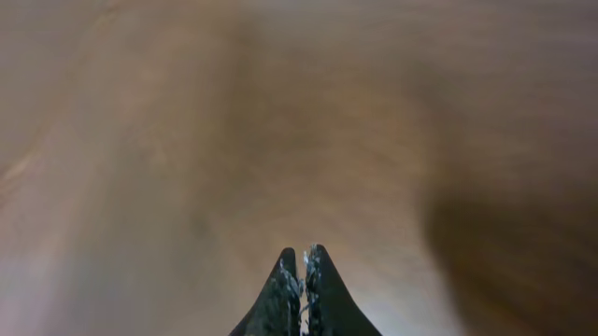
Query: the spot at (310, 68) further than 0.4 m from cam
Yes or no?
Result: no
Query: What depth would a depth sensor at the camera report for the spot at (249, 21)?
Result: around 0.292 m
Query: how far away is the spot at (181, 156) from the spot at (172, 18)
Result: around 0.255 m
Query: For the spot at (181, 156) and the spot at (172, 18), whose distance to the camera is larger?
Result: the spot at (172, 18)
